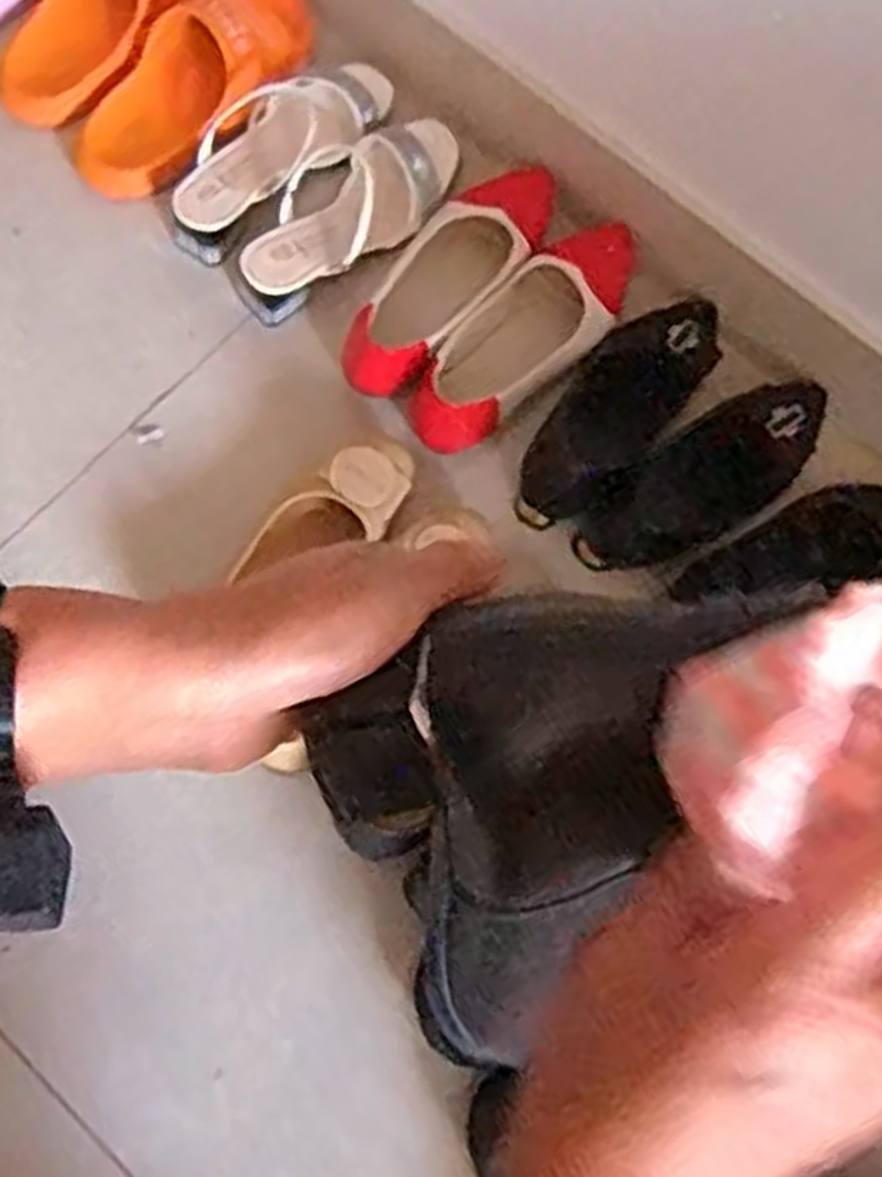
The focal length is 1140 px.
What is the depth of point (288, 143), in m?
0.928
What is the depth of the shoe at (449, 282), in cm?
93.6
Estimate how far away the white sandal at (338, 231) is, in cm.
94.7
